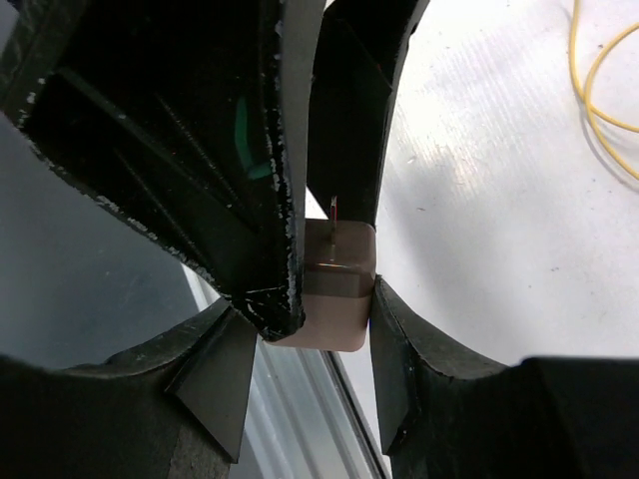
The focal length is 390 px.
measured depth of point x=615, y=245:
284 millimeters
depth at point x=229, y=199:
85 millimeters
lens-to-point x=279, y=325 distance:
105 millimeters
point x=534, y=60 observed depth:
302 millimeters
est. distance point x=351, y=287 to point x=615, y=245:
257 millimeters
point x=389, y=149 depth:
323 millimeters
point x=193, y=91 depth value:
72 millimeters
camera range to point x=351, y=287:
126 millimeters
